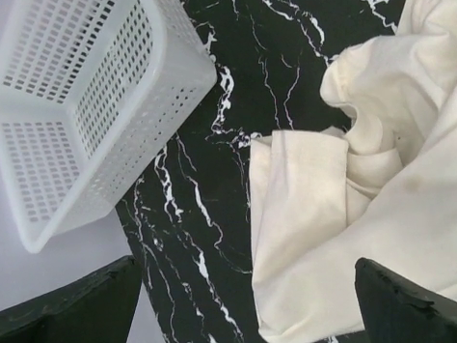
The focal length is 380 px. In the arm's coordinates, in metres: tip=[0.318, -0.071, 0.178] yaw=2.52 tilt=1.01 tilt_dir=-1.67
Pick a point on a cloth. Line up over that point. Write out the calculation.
Cloth: at (438, 188)
Going straight down, the gripper lands at: (353, 244)
Offset right in the image ≈ 0.045 m
Offset up in the image ≈ 0.033 m
Image right, in the arm's axes = (cos(yaw), sin(yaw)) = (cos(2.52), sin(2.52)) = (-0.813, 0.582)
Image up, in the arm's axes = (-sin(yaw), cos(yaw)) = (-0.582, -0.813)
Move = offset right · image right + offset up · image up = 0.045 · (-0.813, 0.582) + 0.033 · (-0.582, -0.813) = (-0.056, -0.001) m
Goal = tip + move = (0.318, -0.071) + (-0.056, -0.001) = (0.262, -0.072) m
Distance to move = √((-0.056)² + (-0.001)²) = 0.056 m
Lined up before the move (within 0.02 m)? 0.056 ≥ 0.02, so no
